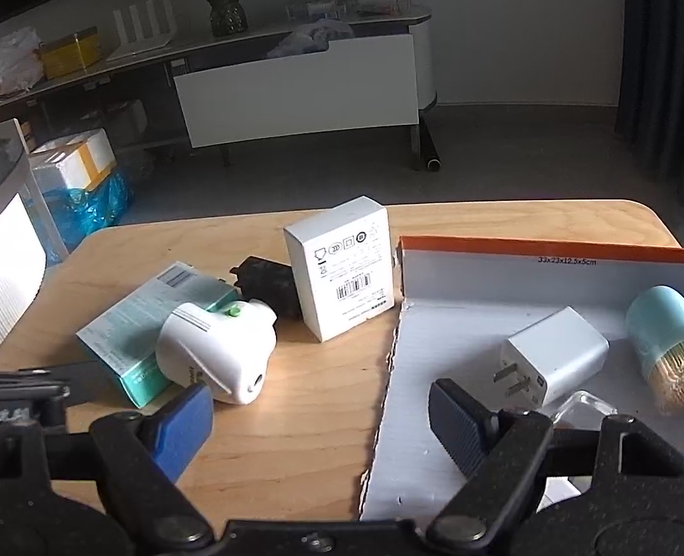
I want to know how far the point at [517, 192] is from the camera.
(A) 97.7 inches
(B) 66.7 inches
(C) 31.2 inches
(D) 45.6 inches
D

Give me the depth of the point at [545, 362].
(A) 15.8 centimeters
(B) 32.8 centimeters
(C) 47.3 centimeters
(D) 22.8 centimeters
D

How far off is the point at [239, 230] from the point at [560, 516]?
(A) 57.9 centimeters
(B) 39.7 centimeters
B

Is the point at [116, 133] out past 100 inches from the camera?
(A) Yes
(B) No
B

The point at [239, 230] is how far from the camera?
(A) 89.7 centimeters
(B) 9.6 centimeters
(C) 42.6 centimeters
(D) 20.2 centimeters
C

